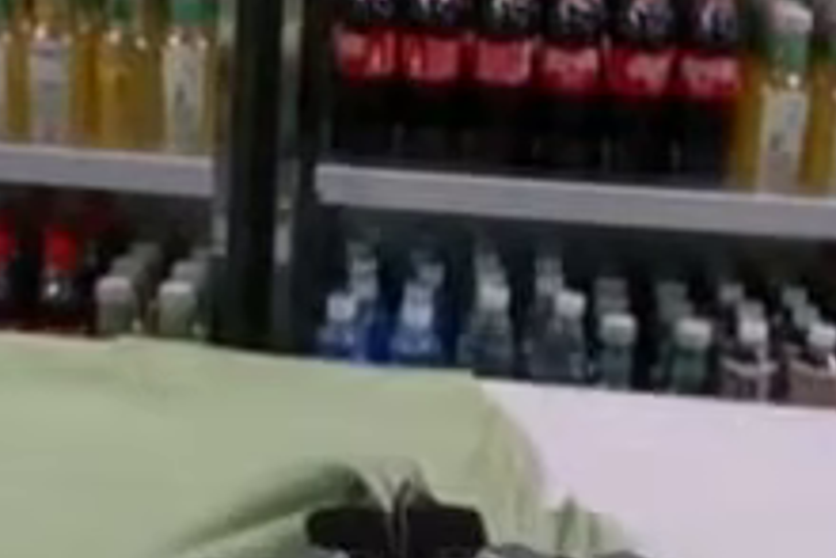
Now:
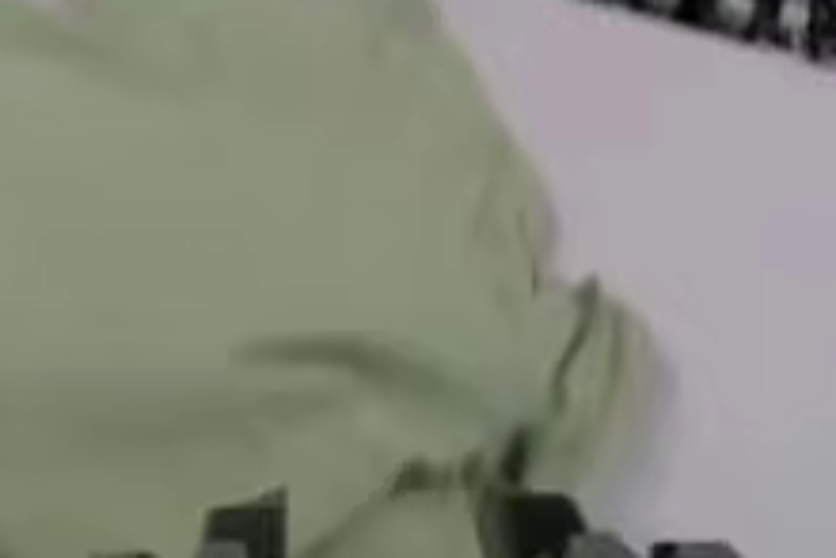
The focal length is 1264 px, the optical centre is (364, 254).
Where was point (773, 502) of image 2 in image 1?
out of view
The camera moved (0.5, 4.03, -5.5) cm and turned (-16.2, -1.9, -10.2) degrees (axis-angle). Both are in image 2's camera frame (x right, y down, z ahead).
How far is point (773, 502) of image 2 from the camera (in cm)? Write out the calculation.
In image 1: out of view, so can't triangulate
Depth ~ 36.5 cm
